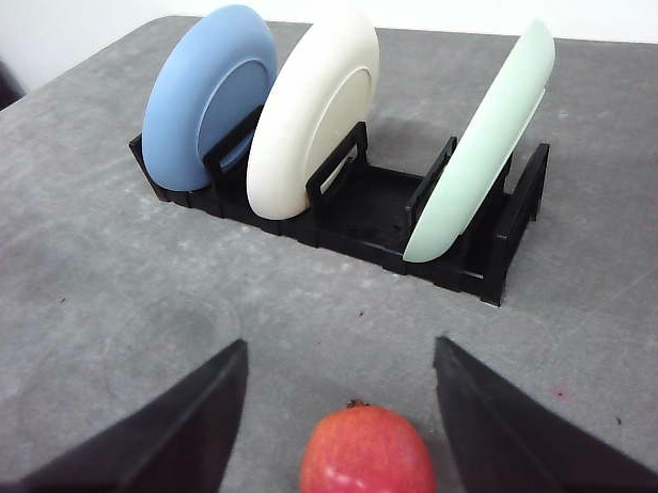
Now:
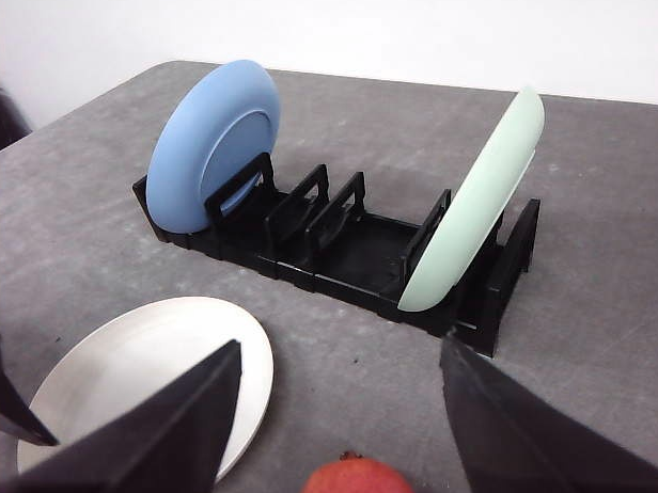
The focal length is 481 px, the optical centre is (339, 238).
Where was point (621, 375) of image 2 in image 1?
[630, 320]
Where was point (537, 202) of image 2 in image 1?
[546, 148]
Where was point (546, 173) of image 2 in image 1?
[555, 119]
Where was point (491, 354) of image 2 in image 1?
[499, 303]
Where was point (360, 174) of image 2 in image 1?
[362, 124]
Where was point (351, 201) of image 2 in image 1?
[354, 153]
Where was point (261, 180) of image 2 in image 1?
hidden
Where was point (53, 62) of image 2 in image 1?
[44, 23]
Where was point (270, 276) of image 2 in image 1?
[273, 233]
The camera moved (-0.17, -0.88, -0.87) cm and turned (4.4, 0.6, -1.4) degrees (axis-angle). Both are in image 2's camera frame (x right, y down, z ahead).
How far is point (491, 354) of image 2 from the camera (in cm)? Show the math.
In image 1: (499, 303)
Lens distortion: small
Without the rotation = (499, 303) rotated by (-4.4, -0.6, 1.4) degrees = (493, 345)
Parallax in y = 345 − 354 = -9 px, too small to triangulate
Depth ≈ 39.1 cm
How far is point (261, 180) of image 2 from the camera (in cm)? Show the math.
In image 1: hidden, so can't triangulate
Depth ≈ 57.2 cm
